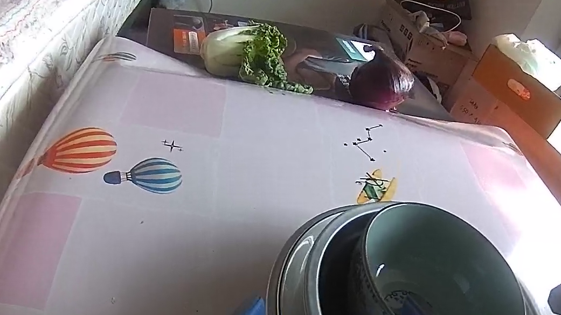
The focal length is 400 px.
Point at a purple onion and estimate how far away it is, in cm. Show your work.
Location: (381, 84)
Edge pixels: (358, 66), (402, 101)
Span in pixels = √((402 - 358)² + (101 - 66)²) = 56 px
Physical span ≈ 8.6 cm
Depth = focal length · physical span / span in pixels = 400 · 8.6 / 56 = 61.4 cm
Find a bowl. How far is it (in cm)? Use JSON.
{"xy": [414, 249], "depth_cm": 24.9}
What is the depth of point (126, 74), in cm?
38.5
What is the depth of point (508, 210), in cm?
45.7
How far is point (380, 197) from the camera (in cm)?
38.0
